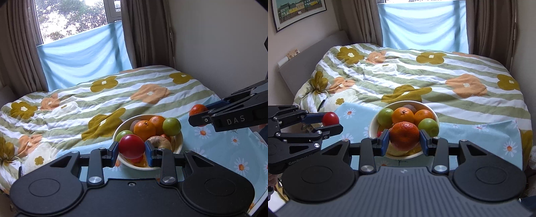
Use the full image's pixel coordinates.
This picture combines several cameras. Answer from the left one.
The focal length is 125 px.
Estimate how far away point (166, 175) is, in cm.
6.7
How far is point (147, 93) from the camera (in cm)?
89.2
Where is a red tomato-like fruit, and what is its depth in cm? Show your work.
Pixel: (131, 146)
Edge pixels: (120, 139), (142, 154)
Size in pixels = sqrt((142 - 120)**2 + (154 - 139)**2) = 27 px
True size ~ 3.1 cm
Distance from the camera = focal length * true size / size in pixels = 125 * 3.1 / 27 = 14.4 cm
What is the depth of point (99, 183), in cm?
5.9
